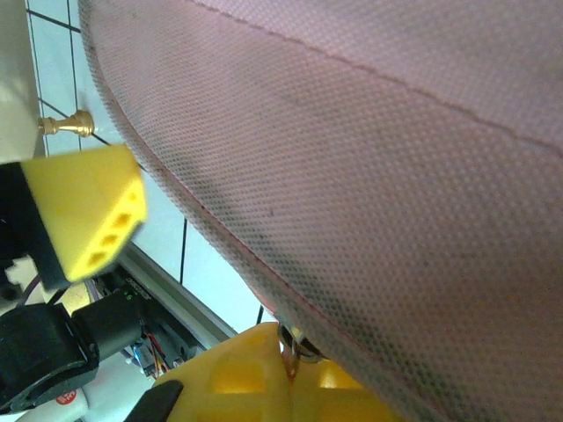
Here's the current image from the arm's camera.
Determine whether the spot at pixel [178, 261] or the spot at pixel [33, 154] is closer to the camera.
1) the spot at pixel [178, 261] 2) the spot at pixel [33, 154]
1

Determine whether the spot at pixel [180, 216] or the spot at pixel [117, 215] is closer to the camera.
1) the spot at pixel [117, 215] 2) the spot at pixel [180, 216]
1

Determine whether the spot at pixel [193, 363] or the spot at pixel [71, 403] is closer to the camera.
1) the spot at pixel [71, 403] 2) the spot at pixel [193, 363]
2

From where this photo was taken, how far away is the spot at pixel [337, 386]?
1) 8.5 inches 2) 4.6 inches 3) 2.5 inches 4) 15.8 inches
3

